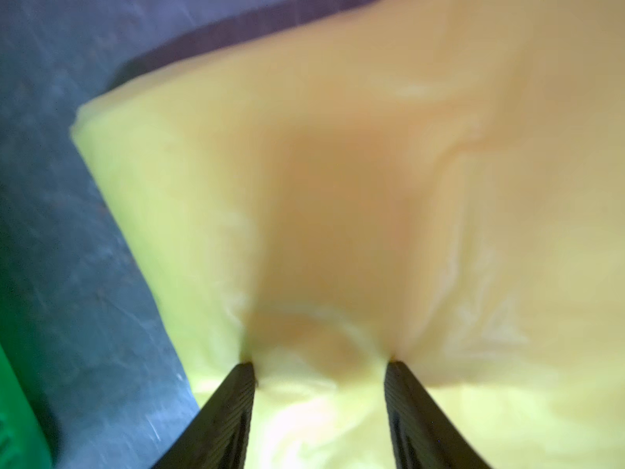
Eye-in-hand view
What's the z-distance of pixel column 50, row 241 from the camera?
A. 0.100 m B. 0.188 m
A
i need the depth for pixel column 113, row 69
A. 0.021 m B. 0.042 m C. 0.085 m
C
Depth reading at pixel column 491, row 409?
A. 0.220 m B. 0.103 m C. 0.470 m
B
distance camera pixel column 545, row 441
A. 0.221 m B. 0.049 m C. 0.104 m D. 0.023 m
C
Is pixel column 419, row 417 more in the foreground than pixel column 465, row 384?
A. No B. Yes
B
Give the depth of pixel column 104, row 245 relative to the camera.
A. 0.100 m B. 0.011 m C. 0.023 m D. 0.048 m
A
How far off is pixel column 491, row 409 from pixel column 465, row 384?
0.016 m
